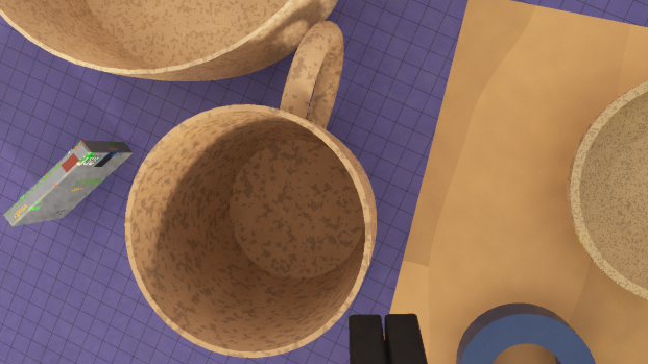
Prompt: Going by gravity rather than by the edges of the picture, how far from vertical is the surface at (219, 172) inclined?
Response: 9 degrees

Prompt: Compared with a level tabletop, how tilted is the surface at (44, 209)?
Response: 90 degrees

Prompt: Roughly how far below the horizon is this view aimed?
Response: 80 degrees

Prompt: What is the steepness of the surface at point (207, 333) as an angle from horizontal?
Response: 90 degrees

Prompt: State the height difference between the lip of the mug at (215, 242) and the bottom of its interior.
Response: 3.3 inches

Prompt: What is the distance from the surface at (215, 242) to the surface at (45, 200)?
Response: 3.1 inches

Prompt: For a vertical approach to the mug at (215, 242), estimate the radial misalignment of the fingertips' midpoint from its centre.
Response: 2.1 inches

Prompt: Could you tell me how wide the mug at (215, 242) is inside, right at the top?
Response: 3.2 inches

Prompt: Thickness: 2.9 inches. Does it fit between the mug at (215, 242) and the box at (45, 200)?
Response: no

